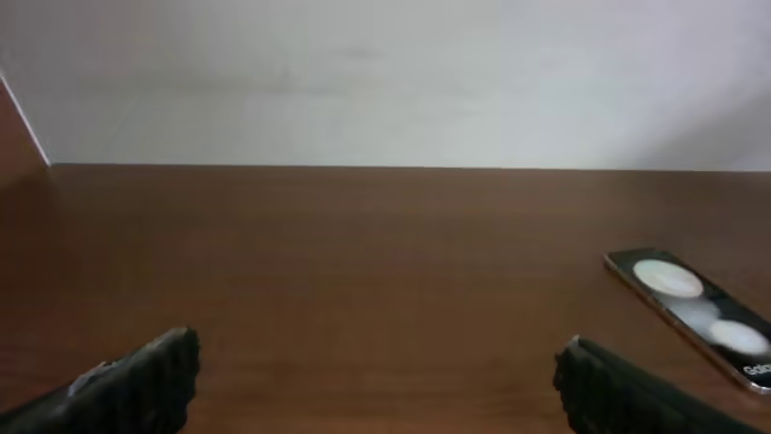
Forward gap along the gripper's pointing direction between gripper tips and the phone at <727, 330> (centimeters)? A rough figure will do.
Still 17 centimeters.
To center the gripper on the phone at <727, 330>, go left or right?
Easy: right.
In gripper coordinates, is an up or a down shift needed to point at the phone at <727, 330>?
Move the gripper down.
